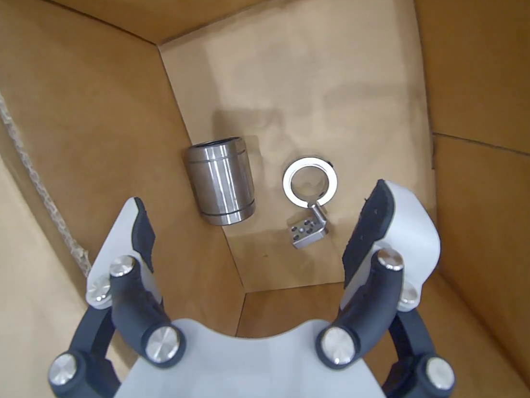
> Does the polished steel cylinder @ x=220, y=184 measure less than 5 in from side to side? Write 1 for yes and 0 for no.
1
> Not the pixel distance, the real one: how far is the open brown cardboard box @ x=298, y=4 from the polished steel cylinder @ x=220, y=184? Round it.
It's about 6 in.
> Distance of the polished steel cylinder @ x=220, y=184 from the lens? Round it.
7 in or so.
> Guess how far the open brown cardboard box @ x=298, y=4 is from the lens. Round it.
Looks like 7 in.
